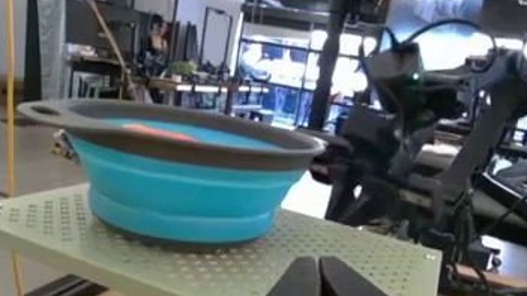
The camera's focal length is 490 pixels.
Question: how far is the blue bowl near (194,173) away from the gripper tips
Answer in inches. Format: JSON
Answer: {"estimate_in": 8}

